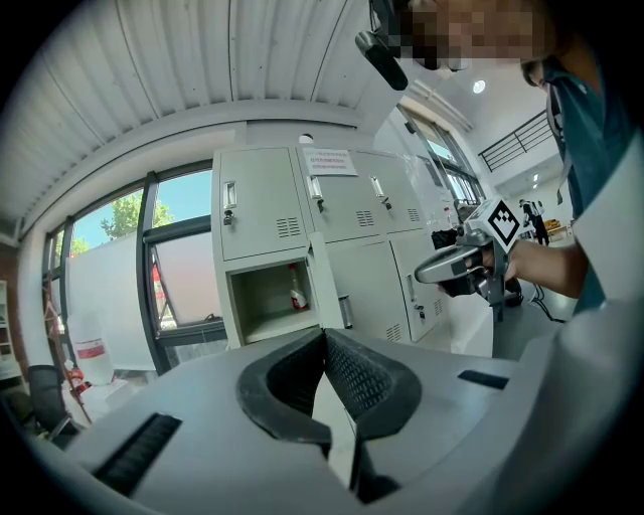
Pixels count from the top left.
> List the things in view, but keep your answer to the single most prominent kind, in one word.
Lockers
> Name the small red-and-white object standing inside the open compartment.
a bottle
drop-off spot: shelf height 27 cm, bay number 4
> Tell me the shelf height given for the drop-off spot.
The shelf height is 27 cm.
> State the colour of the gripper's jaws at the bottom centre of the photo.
The gripper's jaws are black.
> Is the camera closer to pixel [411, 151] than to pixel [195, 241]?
no
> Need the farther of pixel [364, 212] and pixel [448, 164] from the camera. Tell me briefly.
Pixel [448, 164] lies farther out.
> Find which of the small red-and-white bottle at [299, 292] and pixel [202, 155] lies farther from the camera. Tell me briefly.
Pixel [202, 155] sits farther back.
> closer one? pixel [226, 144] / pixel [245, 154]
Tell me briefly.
Should be pixel [245, 154].
